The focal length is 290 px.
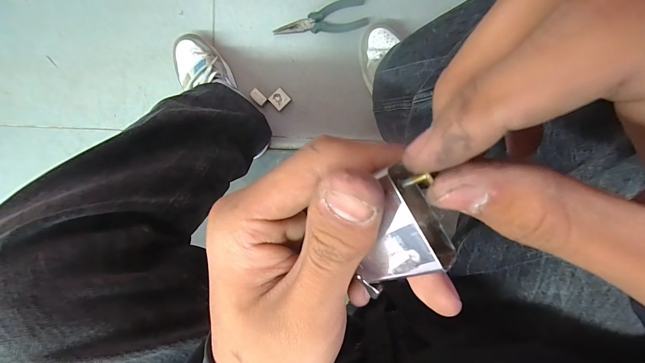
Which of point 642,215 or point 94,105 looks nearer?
point 642,215

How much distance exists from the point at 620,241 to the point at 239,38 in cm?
70.8

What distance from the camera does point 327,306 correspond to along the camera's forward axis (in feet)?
0.308

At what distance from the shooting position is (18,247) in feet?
0.571

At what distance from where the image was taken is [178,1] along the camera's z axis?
0.652 meters

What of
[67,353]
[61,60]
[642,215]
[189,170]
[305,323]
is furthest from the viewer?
[61,60]

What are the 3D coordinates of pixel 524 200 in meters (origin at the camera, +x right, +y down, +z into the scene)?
(0.049, 0.005, 0.071)

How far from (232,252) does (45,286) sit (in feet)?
0.507

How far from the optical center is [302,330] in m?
0.093

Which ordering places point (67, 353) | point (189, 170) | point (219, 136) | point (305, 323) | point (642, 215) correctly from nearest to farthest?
point (642, 215), point (305, 323), point (67, 353), point (189, 170), point (219, 136)

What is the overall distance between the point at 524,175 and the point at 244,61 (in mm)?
663

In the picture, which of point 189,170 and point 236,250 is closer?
point 236,250

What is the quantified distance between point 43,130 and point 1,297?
76.6 cm

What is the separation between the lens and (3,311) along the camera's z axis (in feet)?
0.512

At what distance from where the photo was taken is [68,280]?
17.9cm

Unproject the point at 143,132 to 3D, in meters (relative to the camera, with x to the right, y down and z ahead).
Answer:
(-0.195, -0.054, 0.317)

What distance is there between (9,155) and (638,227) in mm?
1076

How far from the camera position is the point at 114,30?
2.184 feet

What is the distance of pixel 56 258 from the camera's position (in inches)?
7.14

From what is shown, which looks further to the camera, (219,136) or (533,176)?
(219,136)

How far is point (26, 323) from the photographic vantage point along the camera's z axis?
6.22 inches

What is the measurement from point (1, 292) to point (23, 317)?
1.9cm

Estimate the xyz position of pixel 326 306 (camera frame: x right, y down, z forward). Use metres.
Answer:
(0.001, 0.040, 0.094)
